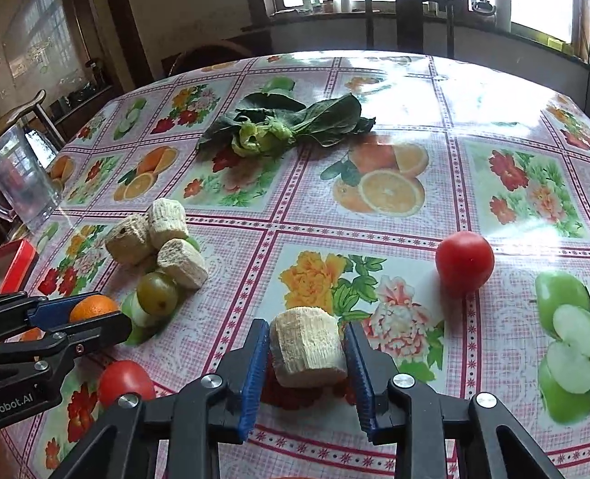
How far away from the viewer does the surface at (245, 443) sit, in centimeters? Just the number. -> 10
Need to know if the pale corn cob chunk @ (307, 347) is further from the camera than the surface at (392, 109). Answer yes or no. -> No
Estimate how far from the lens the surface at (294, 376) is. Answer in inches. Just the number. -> 4
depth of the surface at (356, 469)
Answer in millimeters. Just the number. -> 85
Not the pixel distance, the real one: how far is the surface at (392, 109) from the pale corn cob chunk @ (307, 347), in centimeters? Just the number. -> 24
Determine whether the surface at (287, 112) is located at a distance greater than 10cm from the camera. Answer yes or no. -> Yes
